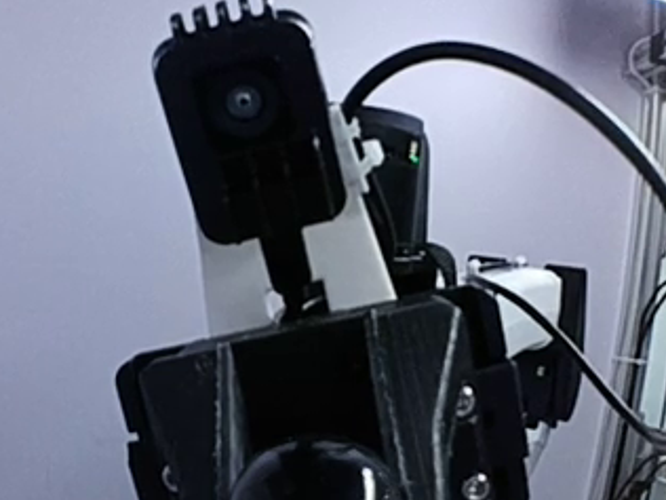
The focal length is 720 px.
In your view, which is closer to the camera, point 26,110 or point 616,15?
point 26,110

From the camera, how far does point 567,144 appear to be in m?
0.760

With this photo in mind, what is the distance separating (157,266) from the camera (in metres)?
0.681

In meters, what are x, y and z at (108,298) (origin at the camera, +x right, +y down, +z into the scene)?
(-0.217, 0.046, 0.672)

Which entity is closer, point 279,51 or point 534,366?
point 279,51

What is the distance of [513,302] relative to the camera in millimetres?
431

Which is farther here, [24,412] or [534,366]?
[24,412]

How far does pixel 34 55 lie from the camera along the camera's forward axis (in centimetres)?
66.6

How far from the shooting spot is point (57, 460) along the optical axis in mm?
656

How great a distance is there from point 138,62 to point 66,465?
0.407 meters

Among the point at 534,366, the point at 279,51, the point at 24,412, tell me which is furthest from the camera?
the point at 24,412

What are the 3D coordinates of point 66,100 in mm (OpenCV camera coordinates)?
(-263, -150, 670)

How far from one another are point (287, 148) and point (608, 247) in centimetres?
68.3

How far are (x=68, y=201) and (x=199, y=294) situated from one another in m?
0.158

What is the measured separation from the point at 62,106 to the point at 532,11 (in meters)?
0.513

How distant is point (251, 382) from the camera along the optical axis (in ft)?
0.540

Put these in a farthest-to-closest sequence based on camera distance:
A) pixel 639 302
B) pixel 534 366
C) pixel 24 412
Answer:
1. pixel 639 302
2. pixel 24 412
3. pixel 534 366

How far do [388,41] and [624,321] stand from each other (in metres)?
0.401

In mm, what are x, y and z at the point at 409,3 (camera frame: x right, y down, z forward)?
(82, -262, 733)

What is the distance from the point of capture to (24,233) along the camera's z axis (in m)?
0.659

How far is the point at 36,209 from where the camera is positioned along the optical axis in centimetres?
66.2

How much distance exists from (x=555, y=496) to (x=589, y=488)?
0.044 m

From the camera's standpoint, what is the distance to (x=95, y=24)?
0.677 meters
